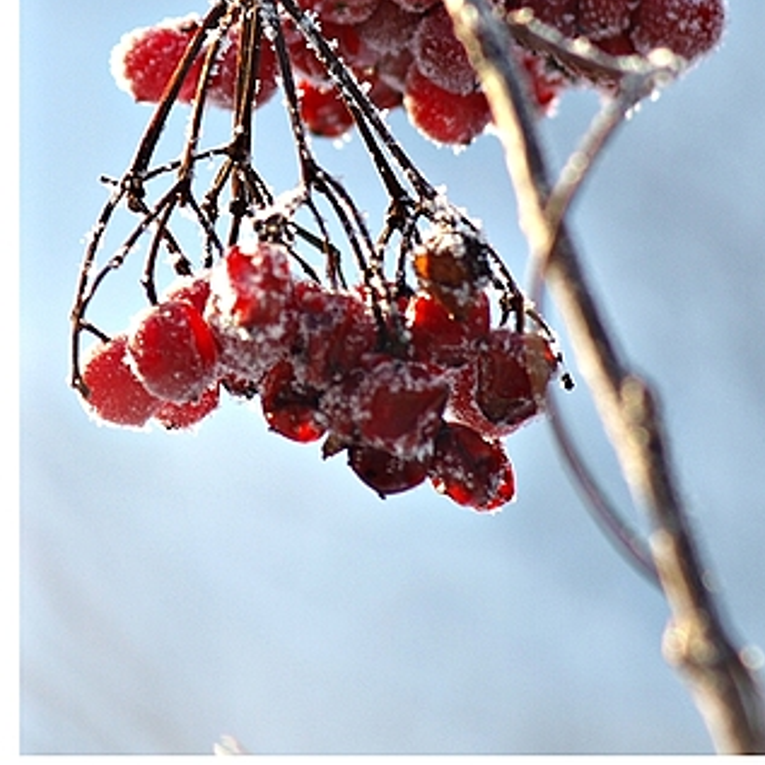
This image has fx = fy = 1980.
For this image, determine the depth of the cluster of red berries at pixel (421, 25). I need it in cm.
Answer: Approximately 20.9cm
